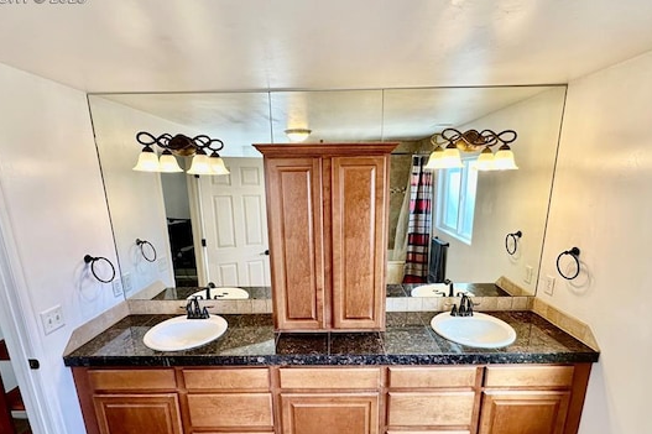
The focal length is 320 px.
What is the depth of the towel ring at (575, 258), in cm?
184.5
